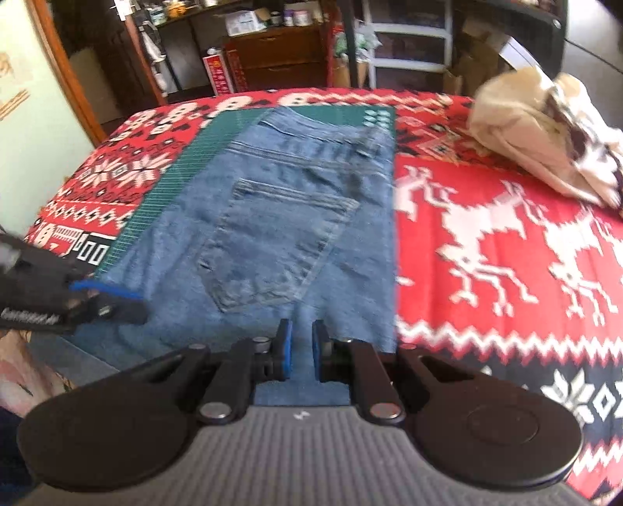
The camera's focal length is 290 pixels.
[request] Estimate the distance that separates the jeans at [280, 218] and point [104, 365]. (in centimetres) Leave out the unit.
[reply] 21
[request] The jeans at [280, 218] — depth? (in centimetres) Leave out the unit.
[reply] 25
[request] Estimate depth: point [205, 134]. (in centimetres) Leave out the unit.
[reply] 42
